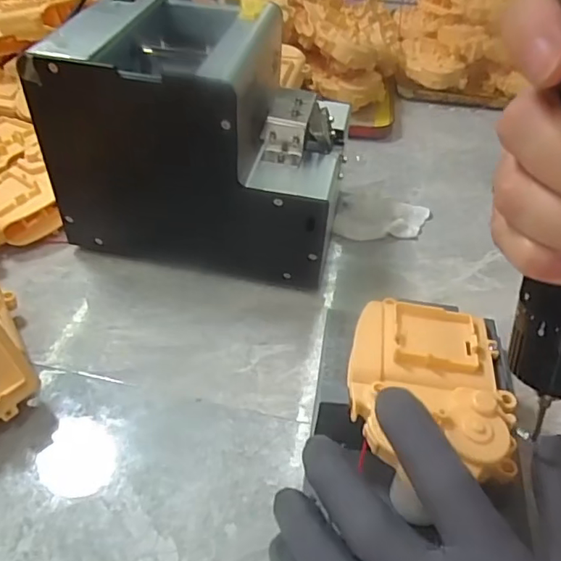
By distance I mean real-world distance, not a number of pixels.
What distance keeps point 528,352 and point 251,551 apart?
156 millimetres

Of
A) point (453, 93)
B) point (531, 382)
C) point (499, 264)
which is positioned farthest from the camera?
point (453, 93)

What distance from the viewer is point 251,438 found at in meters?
0.296

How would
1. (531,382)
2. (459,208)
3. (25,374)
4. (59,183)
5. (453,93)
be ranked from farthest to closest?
1. (453,93)
2. (459,208)
3. (59,183)
4. (25,374)
5. (531,382)

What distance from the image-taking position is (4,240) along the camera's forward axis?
1.236 feet

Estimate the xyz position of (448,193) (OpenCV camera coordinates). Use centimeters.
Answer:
(14.4, -7.5, 46.1)

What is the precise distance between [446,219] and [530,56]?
0.989ft

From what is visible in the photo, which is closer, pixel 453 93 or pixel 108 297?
pixel 108 297

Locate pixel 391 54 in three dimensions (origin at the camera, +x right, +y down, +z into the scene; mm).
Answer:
(116, -236, 552)

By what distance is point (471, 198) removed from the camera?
455 millimetres

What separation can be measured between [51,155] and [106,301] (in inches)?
3.95

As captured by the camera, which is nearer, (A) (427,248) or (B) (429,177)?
(A) (427,248)

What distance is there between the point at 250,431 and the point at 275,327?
7.4cm

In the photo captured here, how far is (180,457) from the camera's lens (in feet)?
0.940

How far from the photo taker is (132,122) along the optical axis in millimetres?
312

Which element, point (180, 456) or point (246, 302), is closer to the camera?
point (180, 456)

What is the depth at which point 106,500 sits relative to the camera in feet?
0.883

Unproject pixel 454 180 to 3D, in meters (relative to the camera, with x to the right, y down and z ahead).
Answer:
(0.154, -0.089, 0.474)

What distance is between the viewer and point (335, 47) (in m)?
0.491

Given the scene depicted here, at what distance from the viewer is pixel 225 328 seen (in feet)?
1.141

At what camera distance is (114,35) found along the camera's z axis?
12.42 inches

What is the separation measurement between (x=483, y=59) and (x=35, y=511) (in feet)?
1.821

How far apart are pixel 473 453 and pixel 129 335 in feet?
0.697
